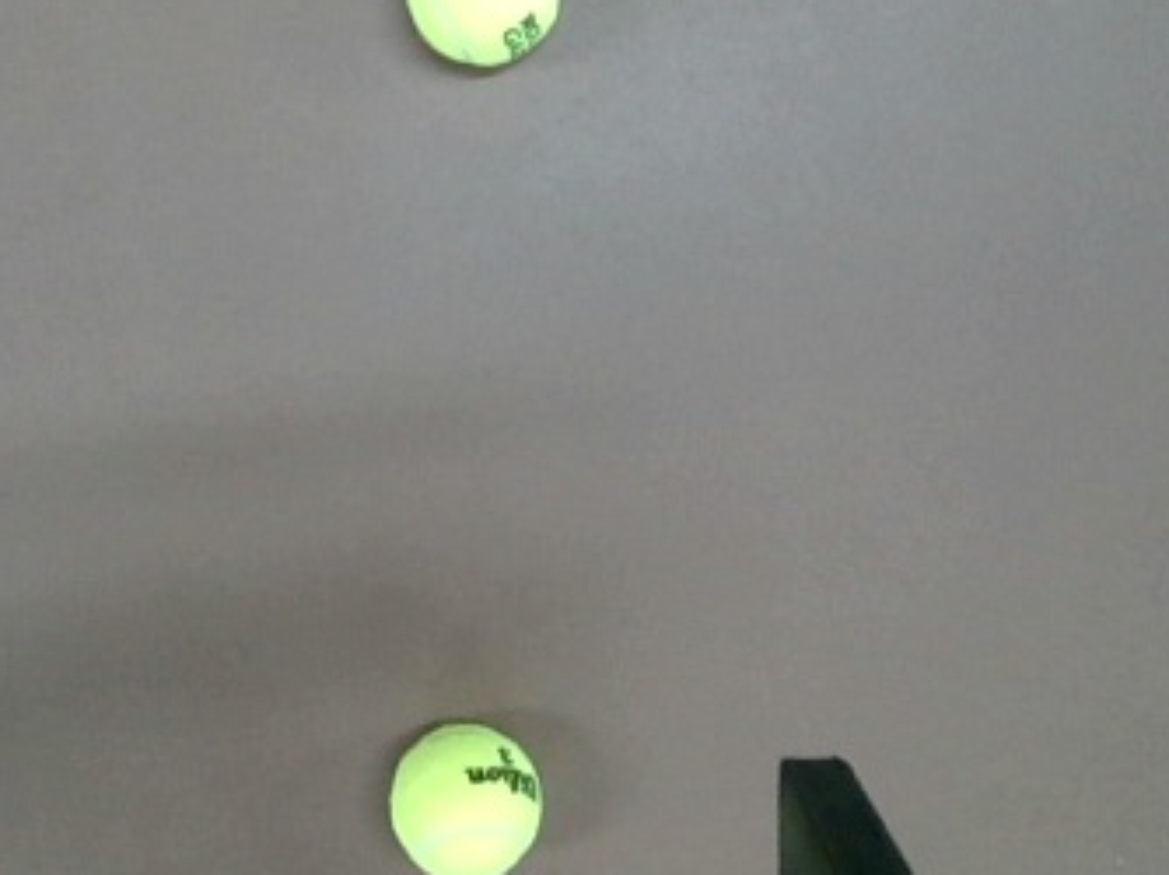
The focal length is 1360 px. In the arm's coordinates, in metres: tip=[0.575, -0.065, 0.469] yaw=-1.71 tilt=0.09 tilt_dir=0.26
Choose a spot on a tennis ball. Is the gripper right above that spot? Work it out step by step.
Tennis ball: at (467, 785)
Going straight down, the gripper lands at: (474, 389)
Error right in the picture ~ -0.004 m
Error up in the picture ~ -0.165 m
Picture right, in the arm's axes = (cos(yaw), sin(yaw)) = (cos(-1.71), sin(-1.71)) = (-0.139, -0.990)
Picture up, in the arm's axes = (-sin(yaw), cos(yaw)) = (0.990, -0.139)
Move = error right * picture right + error up * picture up = -0.004 * (-0.139, -0.990) + (-0.165) * (0.990, -0.139) = (-0.163, 0.027) m
Goal = tip + move = (0.575, -0.065) + (-0.163, 0.027) = (0.412, -0.038) m
Length of the move = sqrt((-0.163)**2 + 0.027**2) = 0.165 m
Lined up (within 0.02 m)? 0.165 >= 0.02, so no
